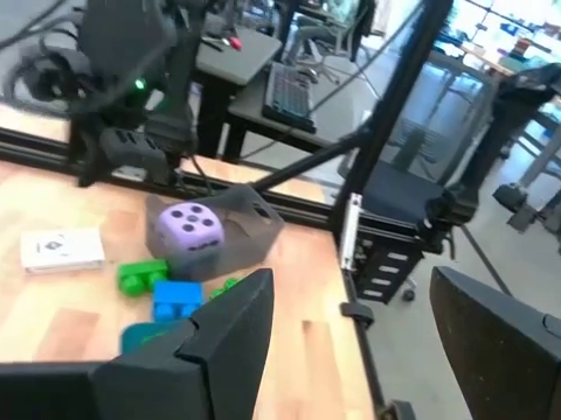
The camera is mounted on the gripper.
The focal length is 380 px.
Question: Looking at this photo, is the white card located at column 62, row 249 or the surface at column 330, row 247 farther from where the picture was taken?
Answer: The surface at column 330, row 247, I'd say.

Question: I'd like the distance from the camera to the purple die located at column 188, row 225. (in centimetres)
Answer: Roughly 56.9 centimetres from the viewpoint.

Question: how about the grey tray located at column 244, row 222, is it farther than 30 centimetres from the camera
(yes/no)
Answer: yes

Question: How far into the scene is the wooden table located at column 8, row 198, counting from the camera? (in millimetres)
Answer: Its depth is about 622 millimetres.

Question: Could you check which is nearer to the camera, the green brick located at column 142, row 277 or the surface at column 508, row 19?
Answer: Closer: the green brick located at column 142, row 277

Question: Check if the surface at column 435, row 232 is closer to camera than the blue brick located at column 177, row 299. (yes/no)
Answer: no

